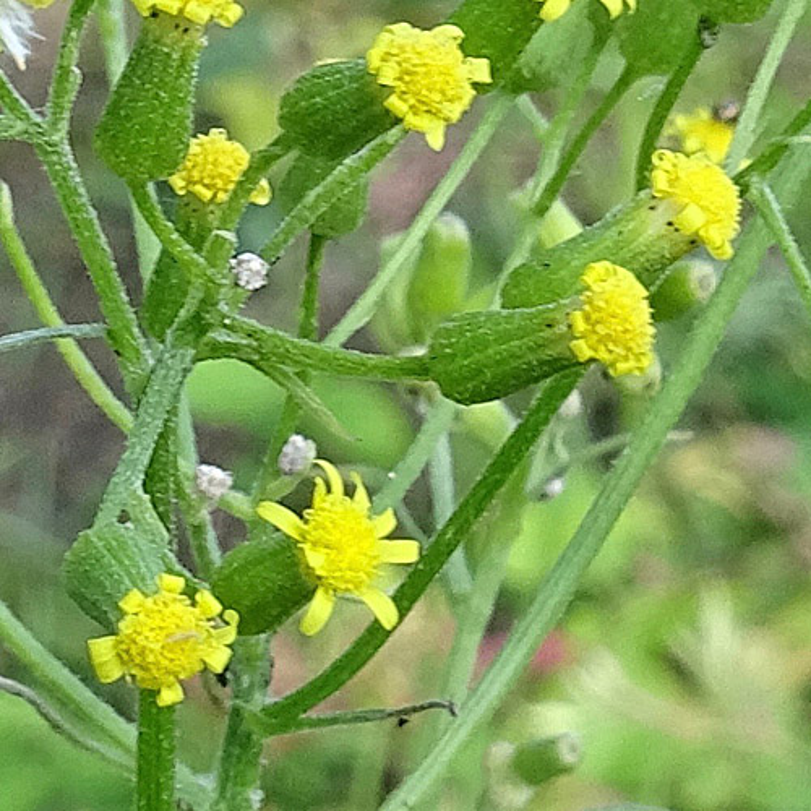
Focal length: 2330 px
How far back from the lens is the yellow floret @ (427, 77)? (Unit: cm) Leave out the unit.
11.0

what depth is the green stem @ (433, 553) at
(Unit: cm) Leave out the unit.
10.9

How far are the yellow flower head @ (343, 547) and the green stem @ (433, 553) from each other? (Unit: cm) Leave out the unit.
0.4

